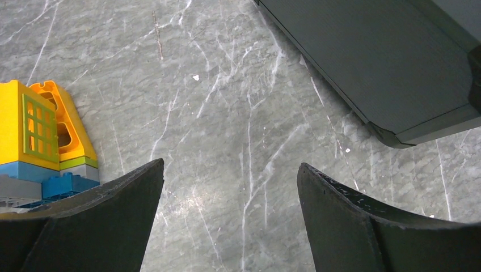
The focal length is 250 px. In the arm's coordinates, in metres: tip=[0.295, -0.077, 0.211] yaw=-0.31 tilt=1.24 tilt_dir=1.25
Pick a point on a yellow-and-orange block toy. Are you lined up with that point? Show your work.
Yellow-and-orange block toy: pixel (45, 144)
Where the gripper would land if it went straight down: (230, 200)
Error right in the picture ≈ -0.226 m
Error up in the picture ≈ 0.057 m
Picture right, in the arm's axes = (cos(yaw), sin(yaw)) = (cos(-0.31), sin(-0.31)) = (0.952, -0.305)
Picture up, in the arm's axes = (-sin(yaw), cos(yaw)) = (0.305, 0.952)
Move = error right × picture right + error up × picture up = -0.226 × (0.952, -0.305) + 0.057 × (0.305, 0.952) = (-0.198, 0.123) m
Target = tip + move = (0.295, -0.077) + (-0.198, 0.123) = (0.097, 0.046) m
Distance to move = √((-0.198)² + 0.123²) = 0.233 m
Lined up (within 0.02 m)? 0.233 ≥ 0.02, so no
